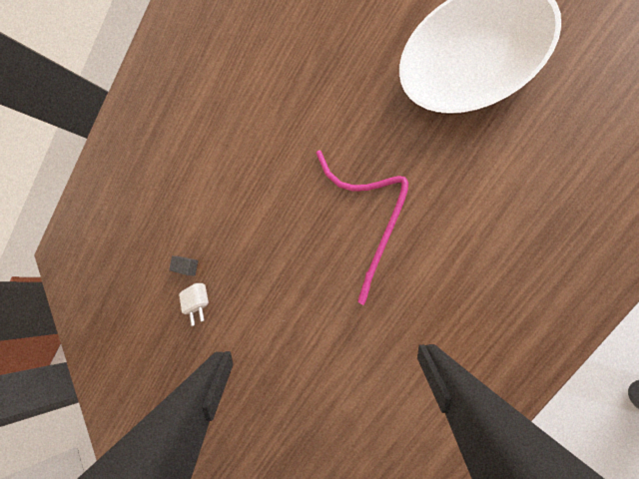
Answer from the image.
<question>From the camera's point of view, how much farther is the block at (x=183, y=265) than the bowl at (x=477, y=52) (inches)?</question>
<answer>5.3</answer>
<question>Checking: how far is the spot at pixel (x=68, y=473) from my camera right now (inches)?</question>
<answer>68.3</answer>
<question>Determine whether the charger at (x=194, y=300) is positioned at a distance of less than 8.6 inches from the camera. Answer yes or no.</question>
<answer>No</answer>
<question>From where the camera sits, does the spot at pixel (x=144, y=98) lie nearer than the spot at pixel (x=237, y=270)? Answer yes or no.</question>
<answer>No</answer>
